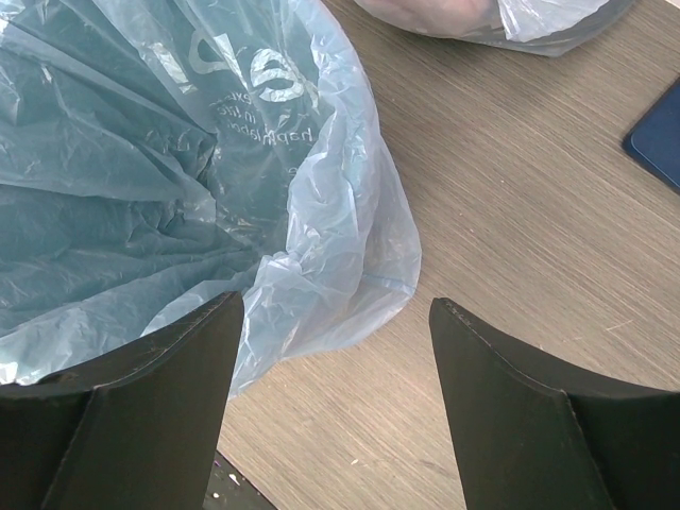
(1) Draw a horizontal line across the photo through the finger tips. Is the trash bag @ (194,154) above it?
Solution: yes
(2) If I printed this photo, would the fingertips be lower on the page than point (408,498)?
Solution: no
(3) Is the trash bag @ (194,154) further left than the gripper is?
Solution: yes
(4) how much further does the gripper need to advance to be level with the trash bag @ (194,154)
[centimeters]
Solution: 25.0 centimeters
